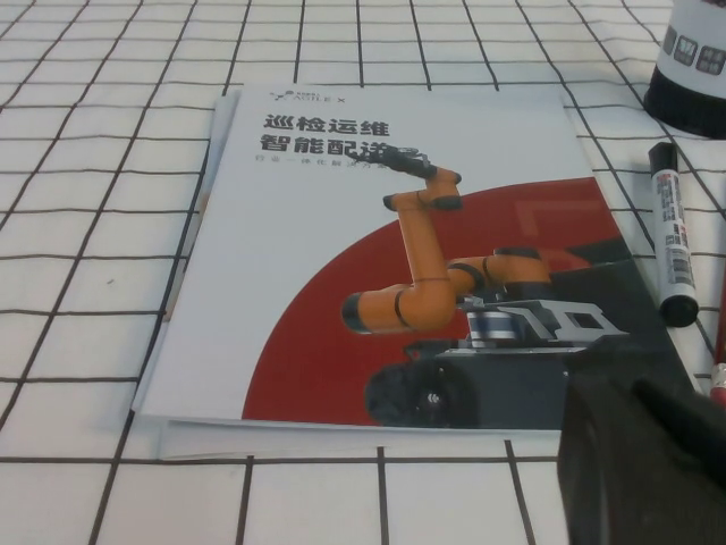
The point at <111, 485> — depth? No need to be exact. 245 mm
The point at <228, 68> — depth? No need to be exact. 505 mm
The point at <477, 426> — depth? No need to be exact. 261 mm
